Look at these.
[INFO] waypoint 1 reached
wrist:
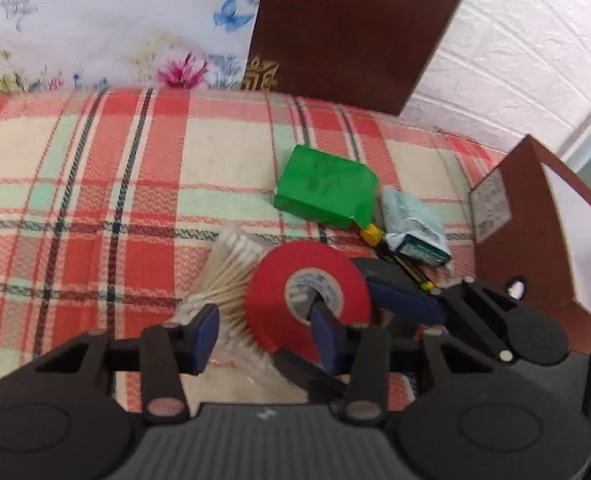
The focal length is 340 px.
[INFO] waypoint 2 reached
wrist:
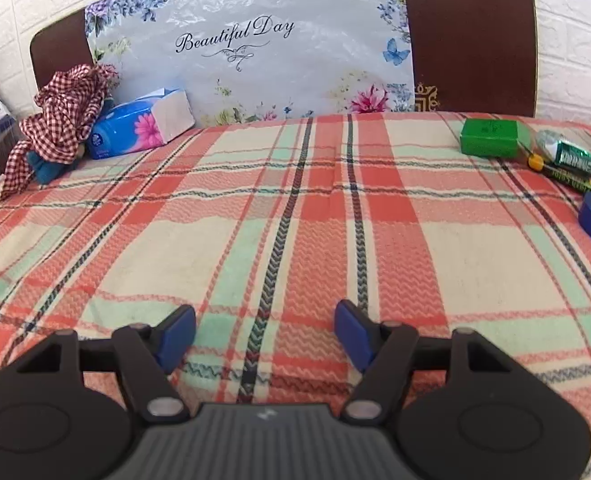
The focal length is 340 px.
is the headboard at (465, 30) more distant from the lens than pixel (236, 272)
Yes

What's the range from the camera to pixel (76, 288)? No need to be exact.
0.18 m

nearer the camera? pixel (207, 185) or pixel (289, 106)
Pixel (207, 185)

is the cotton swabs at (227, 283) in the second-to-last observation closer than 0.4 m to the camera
Yes

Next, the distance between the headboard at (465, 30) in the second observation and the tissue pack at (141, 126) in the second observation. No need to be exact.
0.45 m

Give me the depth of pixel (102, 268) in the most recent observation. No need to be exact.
0.20 m

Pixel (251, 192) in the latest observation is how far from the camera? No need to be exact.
0.26 m

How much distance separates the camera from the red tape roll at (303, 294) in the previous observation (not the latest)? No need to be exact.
0.18 m

